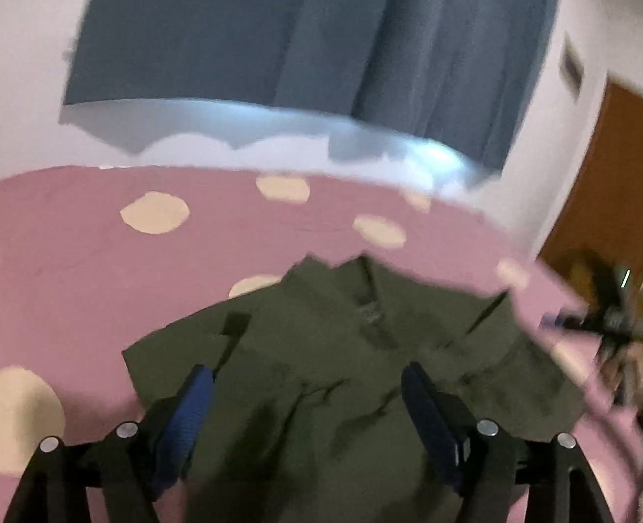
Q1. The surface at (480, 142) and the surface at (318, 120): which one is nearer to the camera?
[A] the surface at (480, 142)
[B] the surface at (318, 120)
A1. B

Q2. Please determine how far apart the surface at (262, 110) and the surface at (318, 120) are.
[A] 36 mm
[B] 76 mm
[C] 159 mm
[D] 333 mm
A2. C

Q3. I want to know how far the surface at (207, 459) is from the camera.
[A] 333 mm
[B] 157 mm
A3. B

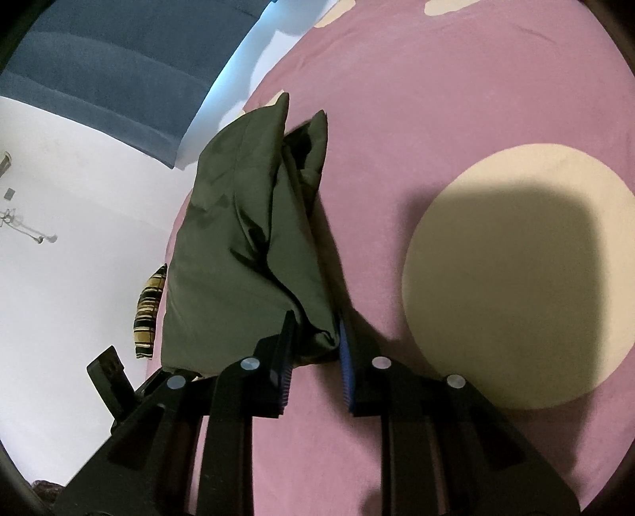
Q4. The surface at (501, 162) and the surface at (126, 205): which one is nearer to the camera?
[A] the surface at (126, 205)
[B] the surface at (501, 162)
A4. B

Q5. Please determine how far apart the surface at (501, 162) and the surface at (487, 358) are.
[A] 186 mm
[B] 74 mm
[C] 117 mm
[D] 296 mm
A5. B

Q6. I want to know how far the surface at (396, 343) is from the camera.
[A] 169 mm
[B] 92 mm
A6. B

